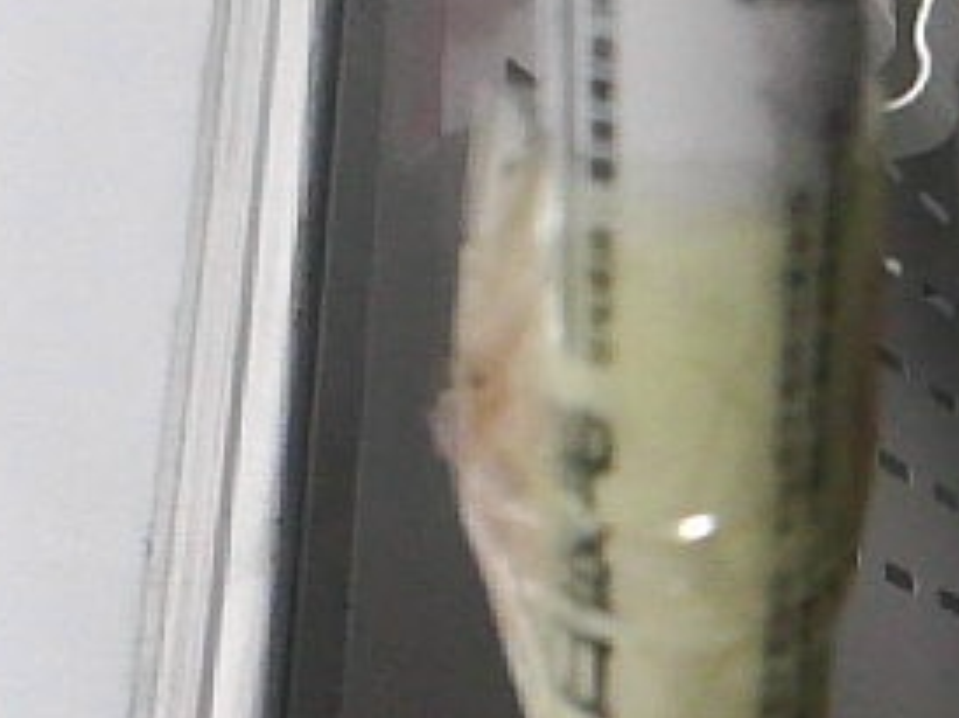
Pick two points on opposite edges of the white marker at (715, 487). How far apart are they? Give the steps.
Real span ≈ 2.3 cm
Edges: (459, 474), (861, 495)
Span in pixels = √((861 − 459)² + (495 − 474)²) = 403 px
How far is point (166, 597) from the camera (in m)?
0.254
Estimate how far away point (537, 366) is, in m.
0.091
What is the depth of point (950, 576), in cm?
62.9
